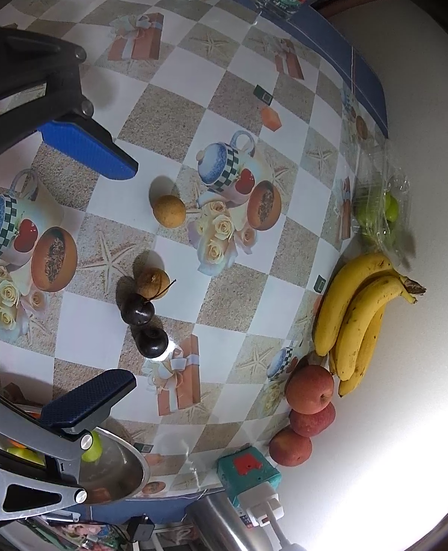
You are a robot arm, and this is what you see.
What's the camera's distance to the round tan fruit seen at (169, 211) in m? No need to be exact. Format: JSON {"estimate_m": 0.16}
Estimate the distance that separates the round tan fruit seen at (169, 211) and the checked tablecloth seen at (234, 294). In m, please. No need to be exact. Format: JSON {"estimate_m": 0.11}
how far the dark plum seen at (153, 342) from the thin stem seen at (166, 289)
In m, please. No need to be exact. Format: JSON {"estimate_m": 0.05}
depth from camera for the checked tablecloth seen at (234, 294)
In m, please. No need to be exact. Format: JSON {"estimate_m": 0.22}
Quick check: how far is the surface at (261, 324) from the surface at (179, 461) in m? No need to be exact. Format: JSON {"estimate_m": 0.24}
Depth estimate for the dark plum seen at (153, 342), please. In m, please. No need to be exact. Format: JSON {"estimate_m": 0.17}
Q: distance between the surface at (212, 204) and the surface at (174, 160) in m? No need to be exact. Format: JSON {"estimate_m": 0.05}
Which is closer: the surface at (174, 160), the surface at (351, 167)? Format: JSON {"estimate": "surface at (174, 160)"}
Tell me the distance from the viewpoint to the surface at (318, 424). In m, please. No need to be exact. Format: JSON {"estimate_m": 0.29}
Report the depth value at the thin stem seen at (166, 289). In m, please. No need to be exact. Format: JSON {"estimate_m": 0.16}
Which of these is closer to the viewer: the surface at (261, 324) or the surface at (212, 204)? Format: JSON {"estimate": "surface at (212, 204)"}
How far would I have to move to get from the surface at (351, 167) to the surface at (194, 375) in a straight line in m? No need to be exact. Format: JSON {"estimate_m": 0.36}
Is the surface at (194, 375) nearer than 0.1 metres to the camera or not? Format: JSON {"estimate": false}
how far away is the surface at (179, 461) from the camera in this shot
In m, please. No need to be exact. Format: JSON {"estimate_m": 0.24}
